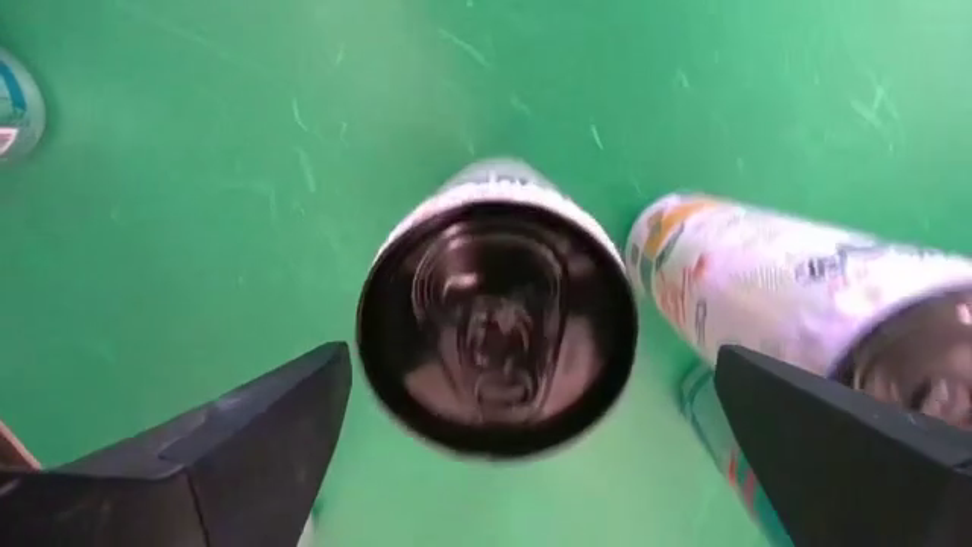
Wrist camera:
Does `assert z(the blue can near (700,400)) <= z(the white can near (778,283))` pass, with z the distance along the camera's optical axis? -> no
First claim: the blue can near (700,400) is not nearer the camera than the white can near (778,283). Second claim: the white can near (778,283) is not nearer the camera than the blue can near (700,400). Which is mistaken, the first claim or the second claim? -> the second claim
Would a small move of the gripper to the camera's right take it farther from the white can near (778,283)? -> no
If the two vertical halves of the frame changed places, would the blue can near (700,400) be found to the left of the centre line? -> yes
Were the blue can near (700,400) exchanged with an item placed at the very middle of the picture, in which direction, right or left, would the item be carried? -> right
